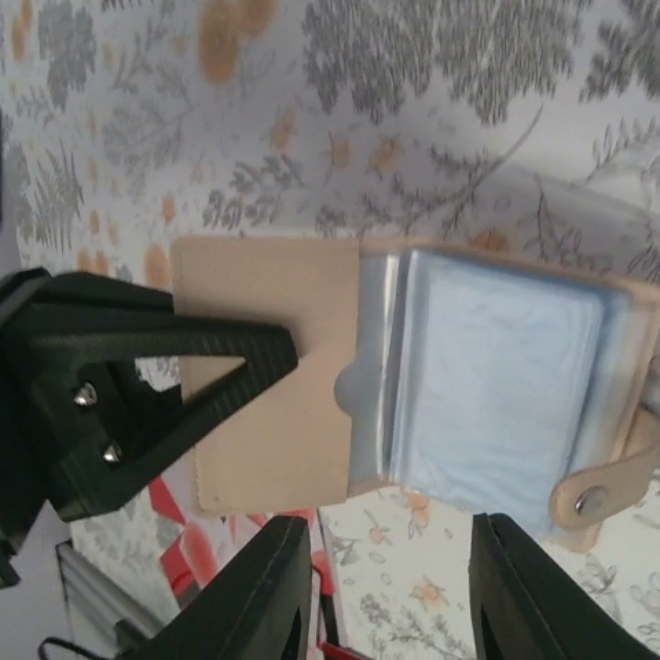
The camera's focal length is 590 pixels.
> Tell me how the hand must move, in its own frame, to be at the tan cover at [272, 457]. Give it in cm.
4.5 left, 5.7 down, 9.7 forward
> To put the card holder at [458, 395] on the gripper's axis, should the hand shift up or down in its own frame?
down
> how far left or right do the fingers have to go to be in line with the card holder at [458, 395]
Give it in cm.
2.0 right
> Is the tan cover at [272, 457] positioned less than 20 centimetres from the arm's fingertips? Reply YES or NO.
YES
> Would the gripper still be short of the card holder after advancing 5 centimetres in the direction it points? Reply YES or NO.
YES
